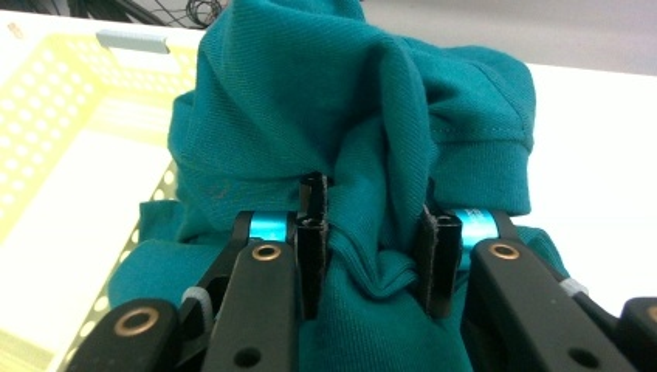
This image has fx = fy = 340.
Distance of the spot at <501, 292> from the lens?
58 millimeters

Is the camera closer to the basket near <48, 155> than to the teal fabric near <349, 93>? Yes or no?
No

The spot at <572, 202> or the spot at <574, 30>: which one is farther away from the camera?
The spot at <574, 30>

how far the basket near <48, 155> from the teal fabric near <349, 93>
380 millimeters

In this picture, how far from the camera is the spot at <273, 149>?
95 millimeters

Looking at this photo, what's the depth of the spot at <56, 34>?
319 millimeters

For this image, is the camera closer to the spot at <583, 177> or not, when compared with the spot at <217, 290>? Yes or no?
No

